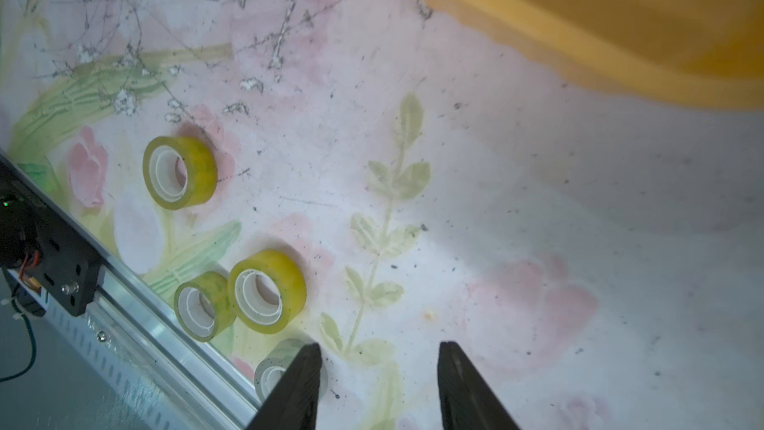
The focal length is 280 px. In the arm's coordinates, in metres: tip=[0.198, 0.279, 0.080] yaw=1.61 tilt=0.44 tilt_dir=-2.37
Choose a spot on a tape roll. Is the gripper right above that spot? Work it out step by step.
Tape roll: pixel (175, 185)
Where the gripper would land: (414, 276)
Offset right in the picture ≈ -0.171 m
Offset up in the picture ≈ 0.045 m
Picture right, in the arm's axes = (cos(yaw), sin(yaw)) = (cos(1.61), sin(1.61)) = (-0.039, 0.999)
Picture up, in the arm's axes = (-sin(yaw), cos(yaw)) = (-0.999, -0.039)
Move = offset right × picture right + offset up × picture up = -0.171 × (-0.039, 0.999) + 0.045 × (-0.999, -0.039) = (-0.038, -0.173) m
New position = tip + move = (0.198, 0.279) + (-0.038, -0.173) = (0.160, 0.106) m
Distance to move = √((-0.038)² + (-0.173)²) = 0.177 m
Lined up (within 0.02 m)? 0.177 ≥ 0.02, so no
